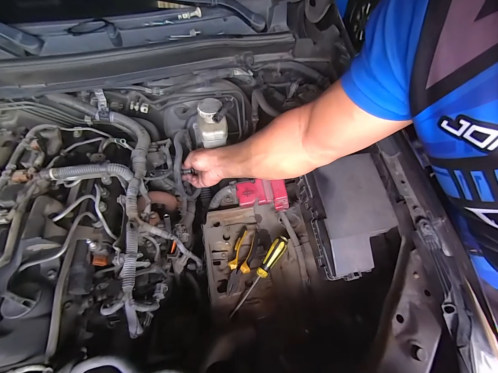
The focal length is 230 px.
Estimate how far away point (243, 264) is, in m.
0.569
